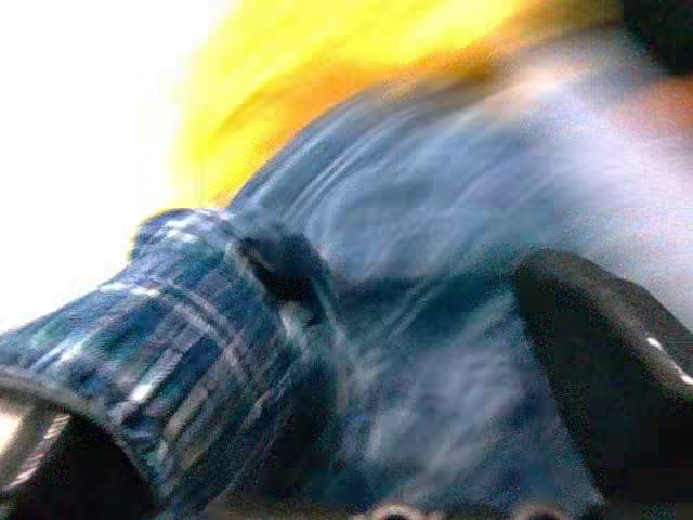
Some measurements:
### Figure out whether the spot at (521, 263) or the spot at (85, 324) is nearer the camera. Answer in a sentence.
In the comparison between the spot at (85, 324) and the spot at (521, 263), the closer to the camera is the spot at (85, 324).

### Give me the depth of the spot at (668, 431). Answer in a sentence.
The distance between the lens and the spot at (668, 431) is 6.5 cm.

### Tell me the distance from the viewpoint to the spot at (95, 358). Answer in a sentence.
Seen from the camera, the spot at (95, 358) lies at a depth of 6.0 cm.

### Report the point-to-point distance between the spot at (95, 358) and the spot at (675, 478). Answer in a sentence.
The distance of the spot at (95, 358) from the spot at (675, 478) is about 8.5 cm.

### Judging from the image, how far is the spot at (566, 356) from the spot at (616, 485)? Answer in a sentence.
The 3D distance between the spot at (566, 356) and the spot at (616, 485) comes to 2.2 cm.

### Report the depth value at the spot at (675, 478). Answer in a sentence.
The spot at (675, 478) lies at roughly 6.5 cm from the camera.

### At what distance from the camera does the spot at (566, 356) appear? Answer in a sentence.
The spot at (566, 356) appears at a camera distance of 8.2 cm.

### How far is the spot at (616, 485) from where the picture was taken? Answer in a sentence.
Seen from the camera, the spot at (616, 485) lies at a depth of 6.6 cm.

